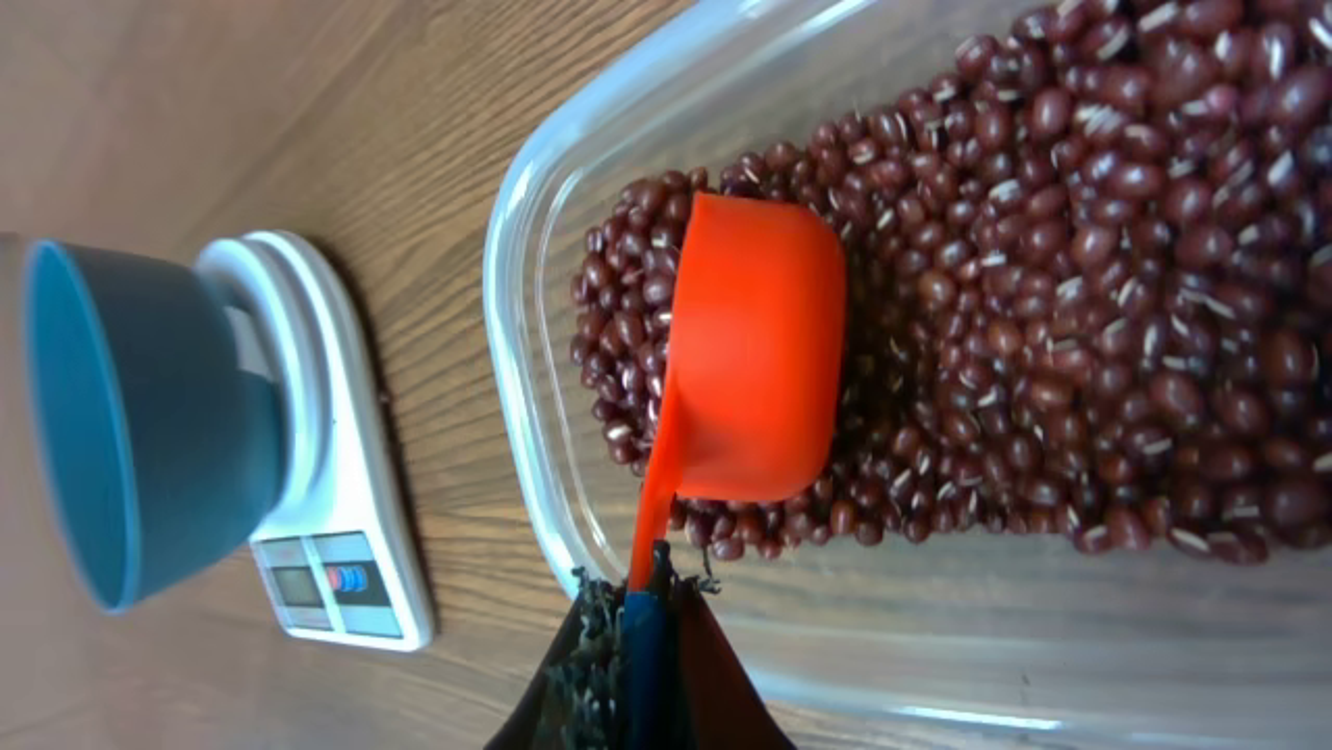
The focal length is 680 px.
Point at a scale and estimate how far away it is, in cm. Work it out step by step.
Position in the image: (329, 540)
Edges: (255, 234), (358, 644)
Size in pixels = sqrt((358 - 255)^2 + (644 - 234)^2) = 423 px
Real size ≈ 21.3 cm
Distance = focal length * real size / size in pixels = 680 * 21.3 / 423 = 34.2 cm
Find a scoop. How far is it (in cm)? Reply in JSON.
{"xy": [741, 444], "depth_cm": 11.8}
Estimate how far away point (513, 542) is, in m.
0.278
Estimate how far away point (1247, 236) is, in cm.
9.5
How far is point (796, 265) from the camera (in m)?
0.118
